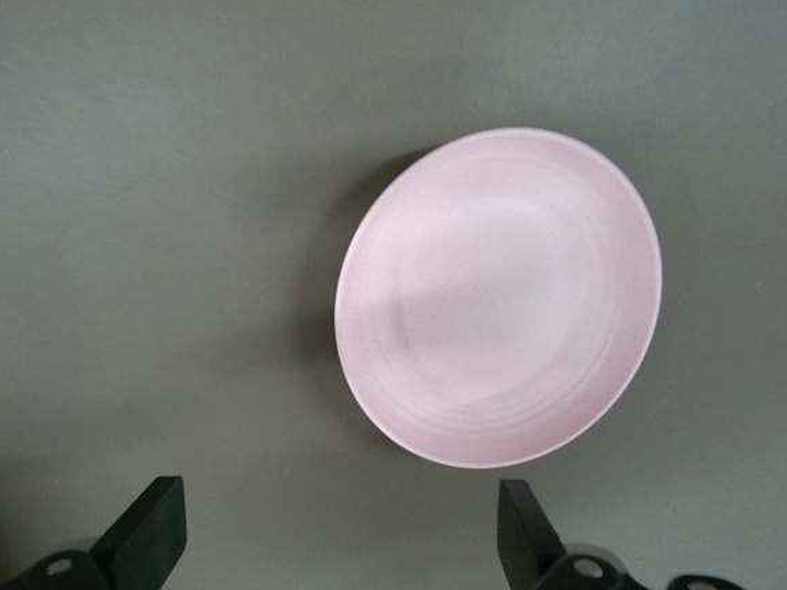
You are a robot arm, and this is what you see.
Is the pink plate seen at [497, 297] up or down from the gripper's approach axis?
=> Up
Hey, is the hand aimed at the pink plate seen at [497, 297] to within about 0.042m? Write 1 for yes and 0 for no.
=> 0
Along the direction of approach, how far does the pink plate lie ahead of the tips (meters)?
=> Around 0.170m
